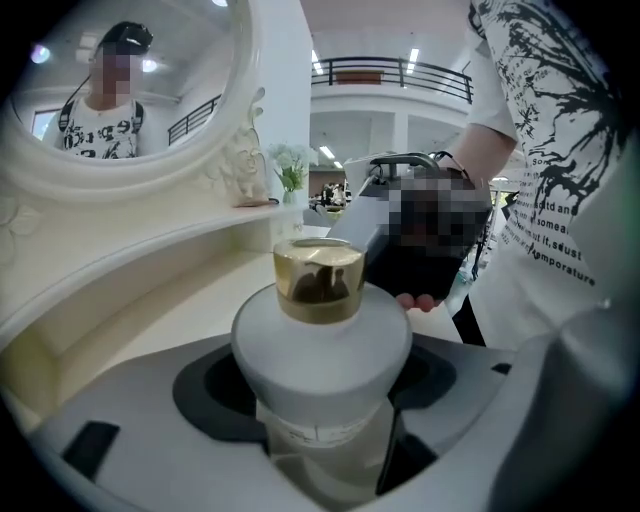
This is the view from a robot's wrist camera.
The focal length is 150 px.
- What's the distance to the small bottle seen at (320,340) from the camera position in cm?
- approximately 6.6cm
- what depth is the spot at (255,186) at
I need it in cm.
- approximately 33.5cm
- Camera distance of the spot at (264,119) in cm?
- approximately 34.3cm
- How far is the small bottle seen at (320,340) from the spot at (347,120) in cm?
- approximately 386.6cm
